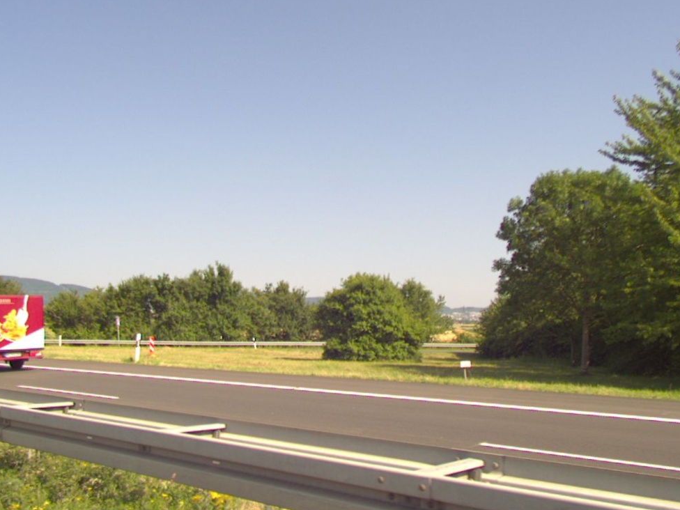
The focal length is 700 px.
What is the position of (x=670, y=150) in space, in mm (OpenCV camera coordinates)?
(9936, -3025, 22136)

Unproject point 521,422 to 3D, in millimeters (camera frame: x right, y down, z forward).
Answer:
(2805, 2548, 10948)

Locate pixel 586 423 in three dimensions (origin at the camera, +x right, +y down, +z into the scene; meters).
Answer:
(3.70, 2.50, 10.69)

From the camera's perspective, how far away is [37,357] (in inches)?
759

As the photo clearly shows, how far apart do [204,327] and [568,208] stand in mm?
46123

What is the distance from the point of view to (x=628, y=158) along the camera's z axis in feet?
86.0

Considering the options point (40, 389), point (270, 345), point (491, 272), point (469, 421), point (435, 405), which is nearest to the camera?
point (469, 421)

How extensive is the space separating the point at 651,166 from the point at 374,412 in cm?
1881

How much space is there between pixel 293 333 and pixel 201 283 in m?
11.2

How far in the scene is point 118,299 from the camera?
2780 inches

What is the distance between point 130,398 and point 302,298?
62216mm

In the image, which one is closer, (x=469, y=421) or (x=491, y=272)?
(x=469, y=421)

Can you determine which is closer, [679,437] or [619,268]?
[679,437]

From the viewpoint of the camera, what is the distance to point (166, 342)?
6966 cm

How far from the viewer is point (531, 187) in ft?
102

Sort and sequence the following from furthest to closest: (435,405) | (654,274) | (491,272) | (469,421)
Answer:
1. (491,272)
2. (654,274)
3. (435,405)
4. (469,421)

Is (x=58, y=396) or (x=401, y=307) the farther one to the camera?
(x=401, y=307)

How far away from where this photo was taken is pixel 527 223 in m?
31.0

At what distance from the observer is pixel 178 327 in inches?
2753

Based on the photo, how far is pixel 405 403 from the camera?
13.2m

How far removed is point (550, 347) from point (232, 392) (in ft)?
137

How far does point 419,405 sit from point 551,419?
255 centimetres

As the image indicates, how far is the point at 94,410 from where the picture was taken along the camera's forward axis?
12.4 meters
